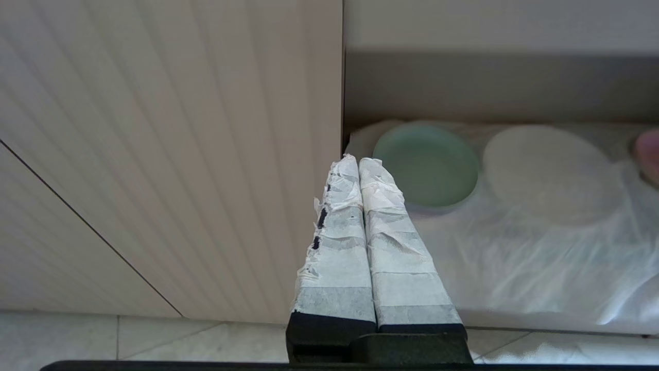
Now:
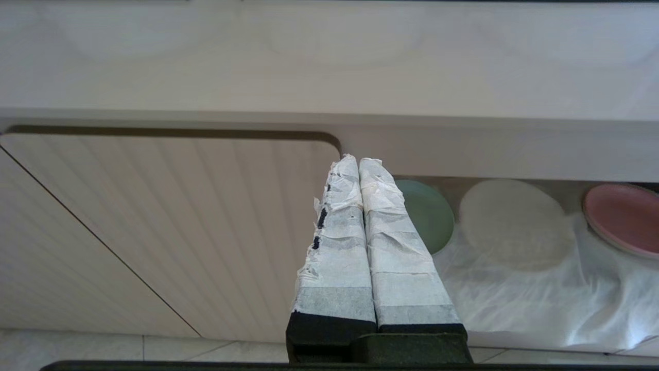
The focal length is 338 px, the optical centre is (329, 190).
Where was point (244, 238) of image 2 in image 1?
[217, 162]
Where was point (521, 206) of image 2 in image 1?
[557, 155]
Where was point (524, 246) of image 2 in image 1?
[564, 198]
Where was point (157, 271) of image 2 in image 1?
[114, 220]
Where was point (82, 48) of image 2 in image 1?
out of view
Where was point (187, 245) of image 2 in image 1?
[144, 176]
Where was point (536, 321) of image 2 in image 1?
[577, 290]
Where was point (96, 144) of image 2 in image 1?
out of view
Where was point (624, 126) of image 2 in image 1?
out of view
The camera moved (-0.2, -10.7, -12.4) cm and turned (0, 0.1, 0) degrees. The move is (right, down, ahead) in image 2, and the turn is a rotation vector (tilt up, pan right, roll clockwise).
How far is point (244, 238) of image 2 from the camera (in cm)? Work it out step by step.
Same point in image 1: (217, 162)
Lens distortion: small
With the camera's turn undone = (217, 162) rotated by (0, -0.1, 0) degrees = (216, 162)
Shift in y = 162 - 238 = -76 px
Pixels from centre = 162 - 190 = -28 px
Depth = (focal length * move down - pixels from centre * move ahead) / shift = (338 * (-10.7) - (-28) * (-12.4)) / (-76) = (-3616.6 - 347.2) / (-76) = -3963.8 / (-76) = 52.2 cm
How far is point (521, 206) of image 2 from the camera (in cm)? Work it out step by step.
Same point in image 1: (557, 155)
Lens distortion: small
With the camera's turn undone = (557, 155) rotated by (0, -0.1, 0) degrees = (556, 155)
Shift in y = 155 - 206 = -51 px
Pixels from centre = 155 - 190 = -35 px
Depth = (focal length * move down - pixels from centre * move ahead) / shift = (338 * (-10.7) - (-35) * (-12.4)) / (-51) = (-3616.6 - 434) / (-51) = -4050.6 / (-51) = 79.4 cm
